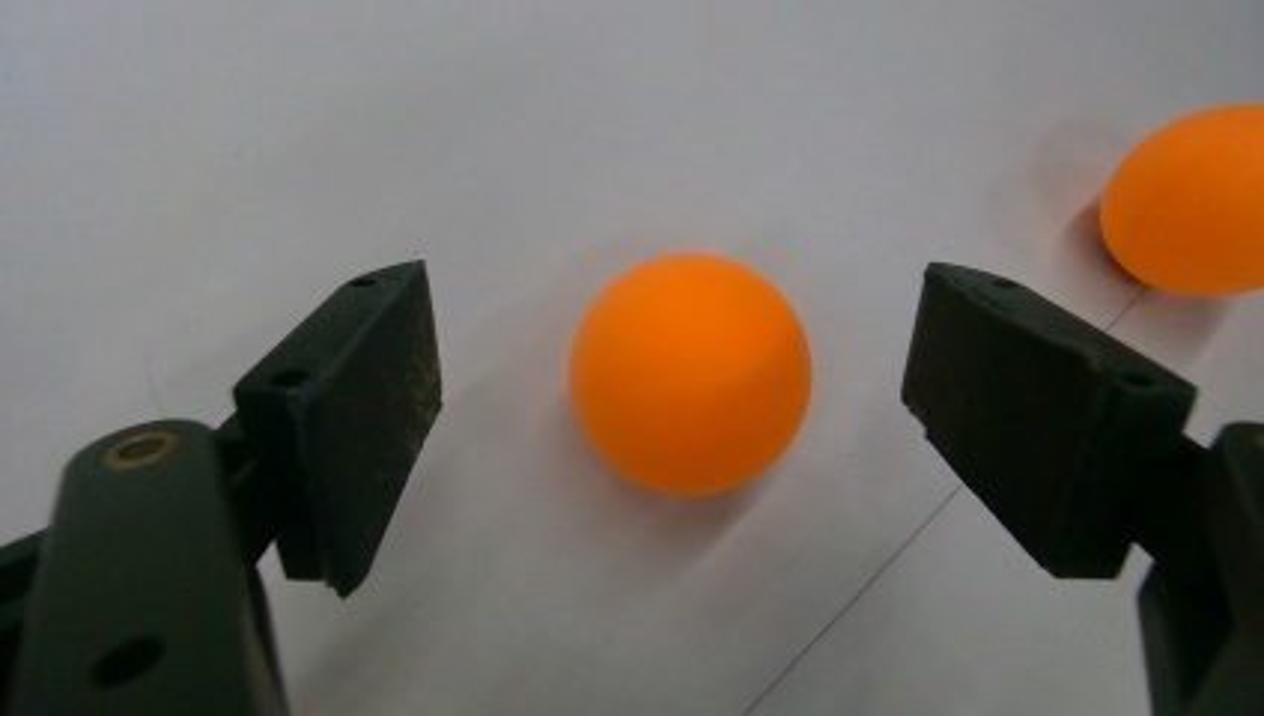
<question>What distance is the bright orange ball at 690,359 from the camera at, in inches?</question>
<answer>3.7 in</answer>
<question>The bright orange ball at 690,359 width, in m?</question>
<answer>0.037 m</answer>
